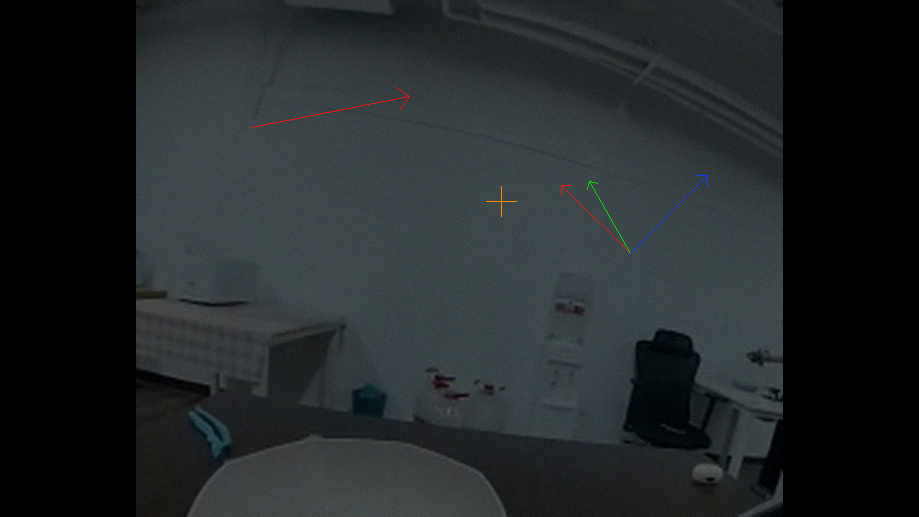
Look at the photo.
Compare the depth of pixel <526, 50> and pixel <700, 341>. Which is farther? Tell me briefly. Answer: Looks like pixel <526, 50>.
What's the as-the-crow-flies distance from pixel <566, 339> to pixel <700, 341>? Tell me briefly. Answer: I get 1.21 m.
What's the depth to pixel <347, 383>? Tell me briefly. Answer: Pixel <347, 383> sits about 2.69 m away.
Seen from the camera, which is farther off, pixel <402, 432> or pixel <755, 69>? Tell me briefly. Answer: Pixel <755, 69> is the farther one.
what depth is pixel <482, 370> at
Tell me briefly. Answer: Pixel <482, 370> sits about 2.63 m away.
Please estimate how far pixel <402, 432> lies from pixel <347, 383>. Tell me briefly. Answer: roughly 2.12 m
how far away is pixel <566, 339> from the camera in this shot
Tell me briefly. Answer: That's 2.57 m.
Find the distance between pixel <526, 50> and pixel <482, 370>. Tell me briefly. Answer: They're about 2.53 m apart.
